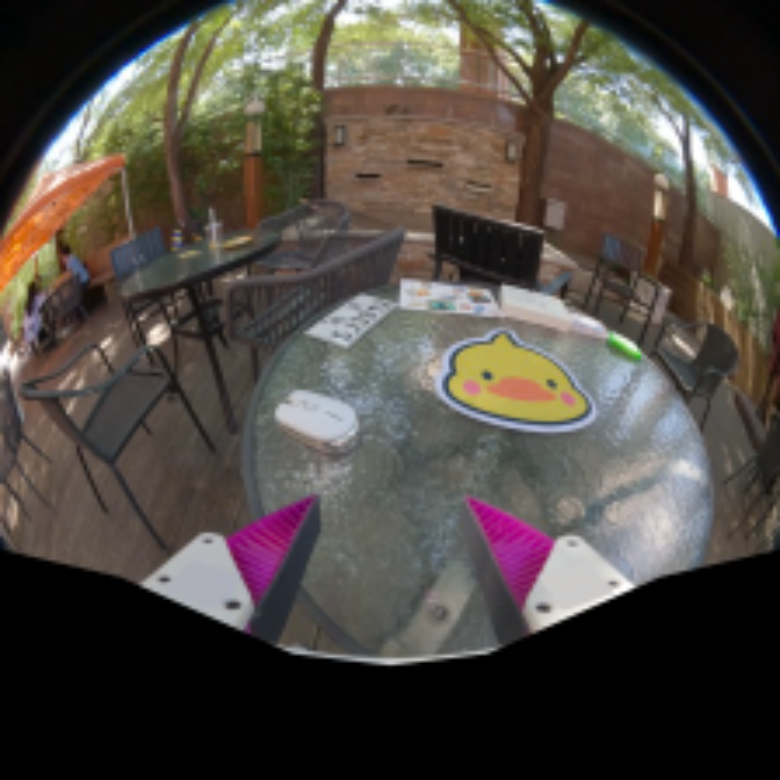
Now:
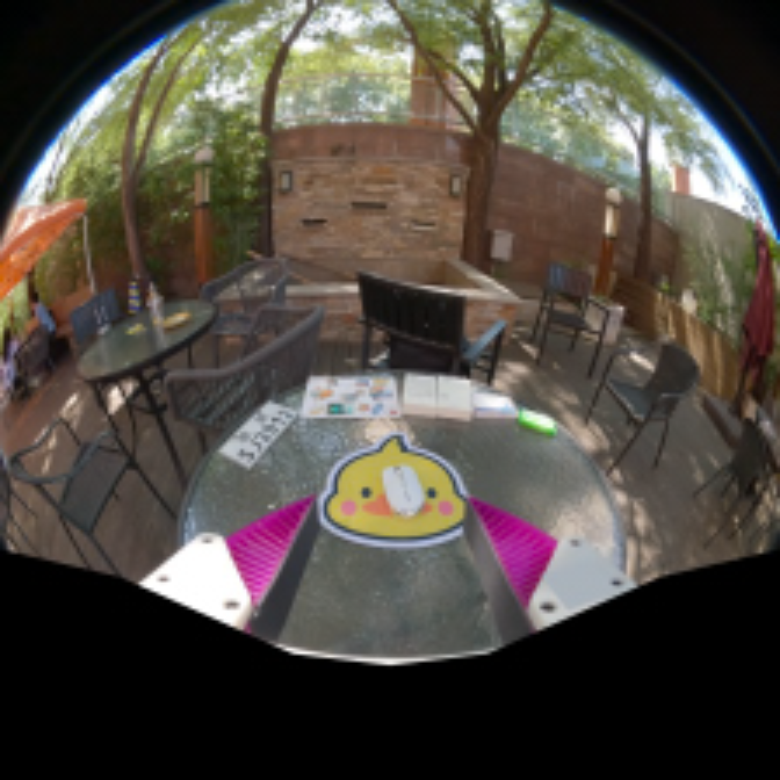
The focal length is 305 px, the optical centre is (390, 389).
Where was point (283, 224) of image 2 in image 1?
[337, 176]
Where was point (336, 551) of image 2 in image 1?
[463, 430]
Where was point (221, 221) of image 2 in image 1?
[272, 170]
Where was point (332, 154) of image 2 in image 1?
[386, 113]
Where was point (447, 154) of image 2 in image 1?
[501, 122]
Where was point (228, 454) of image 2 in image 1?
[317, 335]
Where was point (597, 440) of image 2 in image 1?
hidden
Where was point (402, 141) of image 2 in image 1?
[457, 105]
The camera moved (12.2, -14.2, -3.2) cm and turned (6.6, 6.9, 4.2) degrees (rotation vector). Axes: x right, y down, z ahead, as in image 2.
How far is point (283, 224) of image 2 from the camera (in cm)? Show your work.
Same point in image 1: (337, 176)
Lens distortion: too large to triangulate
Depth by eye ~ 341.9 cm
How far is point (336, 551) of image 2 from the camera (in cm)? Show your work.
Same point in image 1: (463, 430)
Lens distortion: too large to triangulate
Depth by eye ~ 37.3 cm
